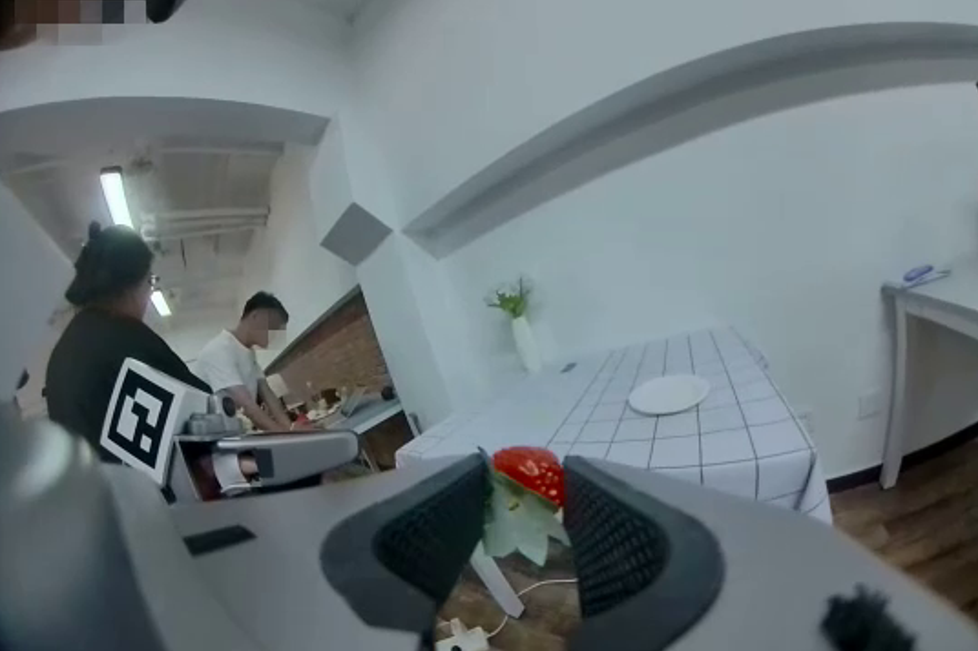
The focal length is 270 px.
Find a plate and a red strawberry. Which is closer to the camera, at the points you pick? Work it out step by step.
Plate: at (668, 394), depth ~ 46.4 cm
Red strawberry: at (530, 478), depth ~ 10.7 cm
Depths: 10.7 < 46.4
Closer: red strawberry
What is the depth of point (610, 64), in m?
0.56
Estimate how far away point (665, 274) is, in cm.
76.1
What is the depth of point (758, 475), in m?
0.26
